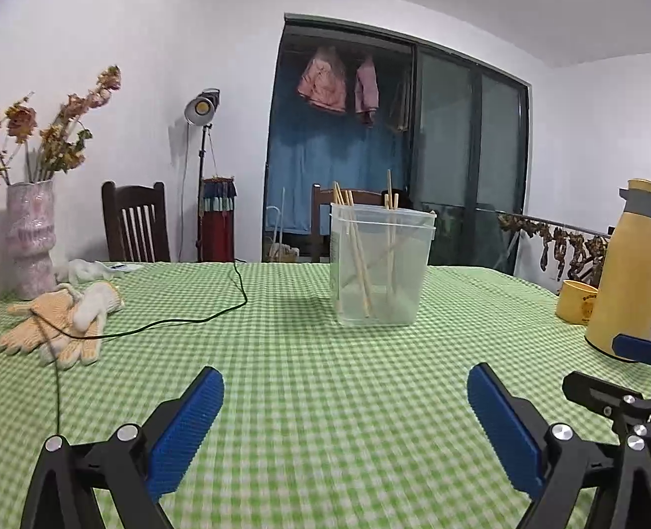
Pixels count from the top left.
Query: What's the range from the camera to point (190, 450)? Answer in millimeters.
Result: 78
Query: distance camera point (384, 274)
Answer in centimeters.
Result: 44.0
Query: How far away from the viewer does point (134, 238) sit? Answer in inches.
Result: 33.7
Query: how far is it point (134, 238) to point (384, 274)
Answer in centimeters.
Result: 83.0
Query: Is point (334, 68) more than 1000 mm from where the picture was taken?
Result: Yes.
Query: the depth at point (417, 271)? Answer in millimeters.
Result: 446
